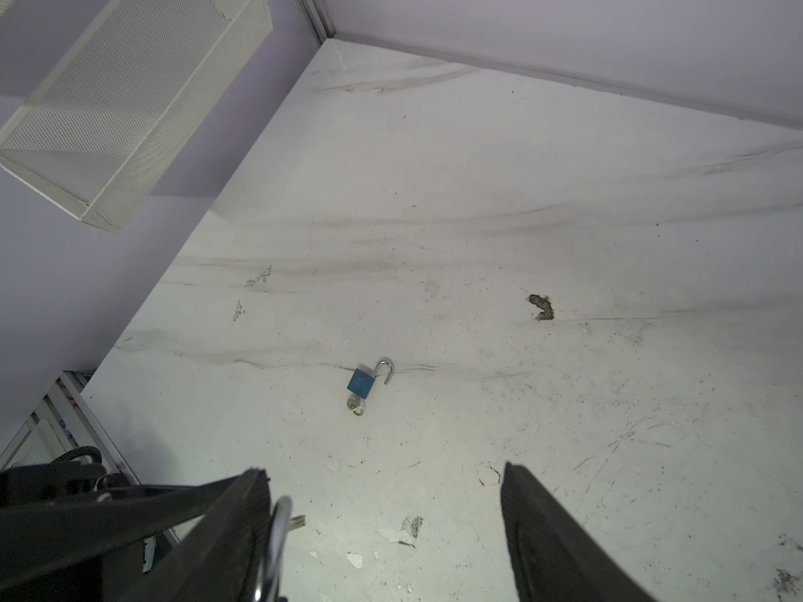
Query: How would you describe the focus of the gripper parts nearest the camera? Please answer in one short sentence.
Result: The gripper parts nearest the camera appear dark and somewhat blurred.
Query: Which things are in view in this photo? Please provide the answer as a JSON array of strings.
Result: ["blue padlock with an open metal shackle", "white marble-patterned surface", "black gripper fingers", "white perforated panel structure", "pale purple-grey walls"]
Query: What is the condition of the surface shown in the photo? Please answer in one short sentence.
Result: It is a white surface with grey marble-like veining, and it is worn with scuffs and chipped patches.
Query: In the direction the gripper is pointing, how far off is the point near column 355, row 405? Reply in plain English.
Result: Depth-wise, along the approach, the point near column 355, row 405 lies in front of the fingers by 22.9 centimeters.
Query: Tell me whether the point near column 355, row 405 is left or right of the end effector. Reply in plain English.
Result: To bring the tool in line with the point near column 355, row 405, nudge it left.
